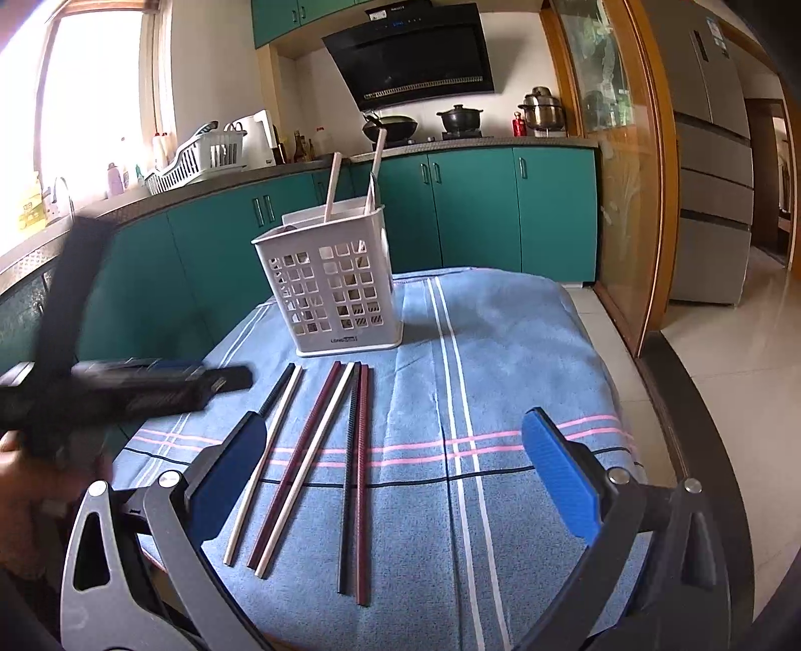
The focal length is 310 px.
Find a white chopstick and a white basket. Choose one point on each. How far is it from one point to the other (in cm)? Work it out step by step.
White chopstick: pixel (326, 419), depth ~ 26.9 cm
White basket: pixel (329, 274), depth ~ 31.9 cm
Gap across the image ~ 14.0 cm
Depth gap = 31.9 - 26.9 = 5.0 cm
Total distance = sqrt(gap across the image**2 + depth gap**2) = sqrt(14.0**2 + 5.0**2) = 14.9 cm
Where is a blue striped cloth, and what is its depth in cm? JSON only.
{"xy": [471, 546], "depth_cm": 14.9}
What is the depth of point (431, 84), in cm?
146.1
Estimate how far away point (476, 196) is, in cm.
138.0
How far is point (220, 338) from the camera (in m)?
0.78
